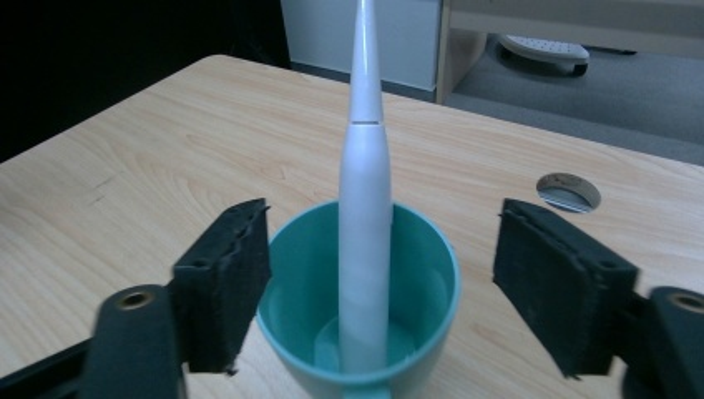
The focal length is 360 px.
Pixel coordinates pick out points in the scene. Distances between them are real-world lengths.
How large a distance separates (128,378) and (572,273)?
7.6 centimetres

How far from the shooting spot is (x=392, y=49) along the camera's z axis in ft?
4.594

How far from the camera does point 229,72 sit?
534mm

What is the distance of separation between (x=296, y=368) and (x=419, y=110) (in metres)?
0.347

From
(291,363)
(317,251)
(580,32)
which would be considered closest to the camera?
(291,363)

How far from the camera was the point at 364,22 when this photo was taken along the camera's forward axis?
150 mm

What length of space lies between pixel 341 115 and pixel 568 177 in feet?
0.801

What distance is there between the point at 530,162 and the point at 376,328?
0.256 metres

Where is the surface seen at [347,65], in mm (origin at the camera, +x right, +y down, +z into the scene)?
(-15, -566, 1530)

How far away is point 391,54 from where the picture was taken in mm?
1416

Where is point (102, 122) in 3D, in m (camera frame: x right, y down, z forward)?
(-0.322, -0.099, 0.462)

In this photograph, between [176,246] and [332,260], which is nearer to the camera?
[332,260]

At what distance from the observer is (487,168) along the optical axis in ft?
1.109

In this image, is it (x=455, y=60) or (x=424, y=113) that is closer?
(x=424, y=113)

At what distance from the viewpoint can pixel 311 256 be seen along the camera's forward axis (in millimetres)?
189

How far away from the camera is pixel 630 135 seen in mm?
1256

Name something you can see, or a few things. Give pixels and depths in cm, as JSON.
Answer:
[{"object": "wooden table", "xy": [166, 167], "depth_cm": 38.2}, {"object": "teal cup", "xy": [419, 281], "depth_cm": 19.2}]

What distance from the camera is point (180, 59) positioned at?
1.195 m
